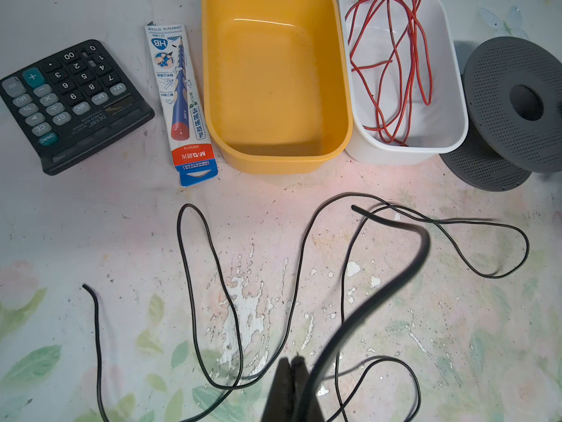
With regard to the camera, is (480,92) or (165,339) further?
(480,92)

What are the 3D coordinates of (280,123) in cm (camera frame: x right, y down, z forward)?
(0.0, -11.1, 33.7)

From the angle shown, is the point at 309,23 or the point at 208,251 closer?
the point at 208,251

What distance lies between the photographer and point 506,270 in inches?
13.50

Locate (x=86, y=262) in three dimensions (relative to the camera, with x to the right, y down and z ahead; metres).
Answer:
(-0.212, 0.053, 0.264)

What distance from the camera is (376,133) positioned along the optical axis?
0.358 metres

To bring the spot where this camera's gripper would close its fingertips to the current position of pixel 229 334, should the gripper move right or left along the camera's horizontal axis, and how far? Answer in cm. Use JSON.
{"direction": "left", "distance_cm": 6.1}

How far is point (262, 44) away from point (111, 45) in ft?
0.637

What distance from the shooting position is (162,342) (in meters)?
0.255

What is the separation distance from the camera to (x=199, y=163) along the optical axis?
297 millimetres

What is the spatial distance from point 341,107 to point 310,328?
25.5cm

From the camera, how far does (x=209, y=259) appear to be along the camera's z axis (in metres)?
0.283

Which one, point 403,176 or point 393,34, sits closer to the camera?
point 403,176

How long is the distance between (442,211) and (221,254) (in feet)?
1.070

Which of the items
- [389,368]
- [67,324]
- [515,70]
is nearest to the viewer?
[67,324]

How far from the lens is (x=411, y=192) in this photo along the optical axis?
348mm

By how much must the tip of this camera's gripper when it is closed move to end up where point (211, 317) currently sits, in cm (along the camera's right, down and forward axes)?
(-8.2, 5.7, 17.9)

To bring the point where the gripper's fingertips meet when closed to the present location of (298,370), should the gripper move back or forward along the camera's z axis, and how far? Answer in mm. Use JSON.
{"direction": "back", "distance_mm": 17}

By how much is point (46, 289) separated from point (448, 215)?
1.690ft

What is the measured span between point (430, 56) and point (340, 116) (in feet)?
0.645

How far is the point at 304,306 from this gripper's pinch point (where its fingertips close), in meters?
0.205

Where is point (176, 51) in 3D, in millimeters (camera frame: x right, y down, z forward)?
(-133, -190, 325)

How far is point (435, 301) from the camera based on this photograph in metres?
0.313

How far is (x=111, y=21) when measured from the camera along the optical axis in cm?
33.7

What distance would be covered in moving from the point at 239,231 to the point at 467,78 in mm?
362

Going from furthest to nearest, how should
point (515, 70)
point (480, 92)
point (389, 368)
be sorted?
point (515, 70)
point (480, 92)
point (389, 368)

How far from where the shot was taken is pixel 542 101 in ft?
1.116
